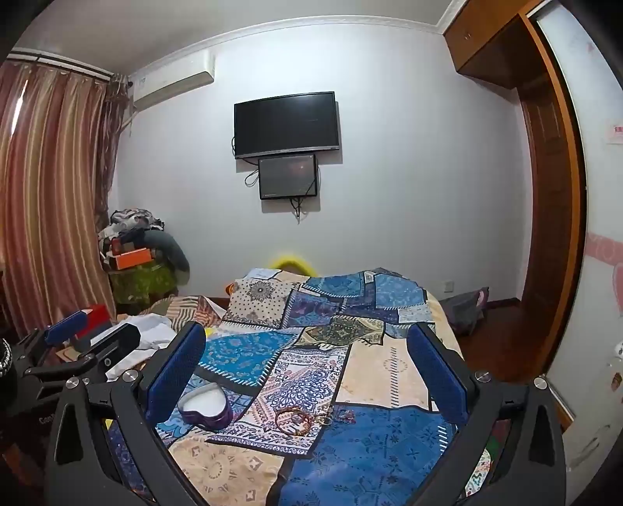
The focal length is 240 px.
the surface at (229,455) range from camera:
22.7 centimeters
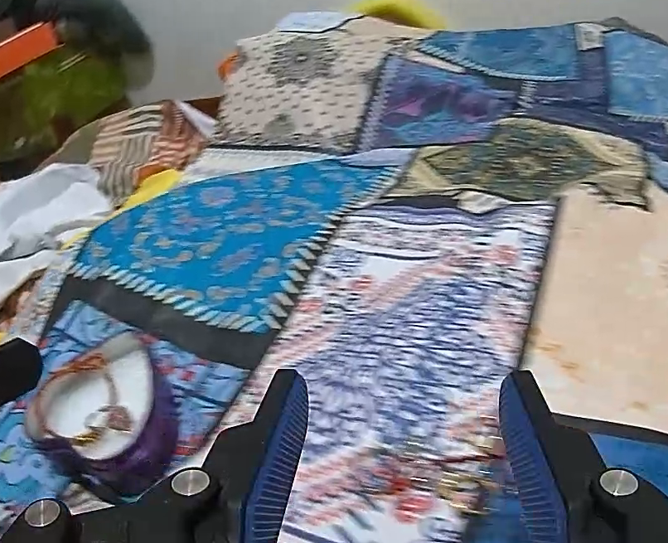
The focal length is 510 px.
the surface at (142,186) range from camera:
68.5 centimeters
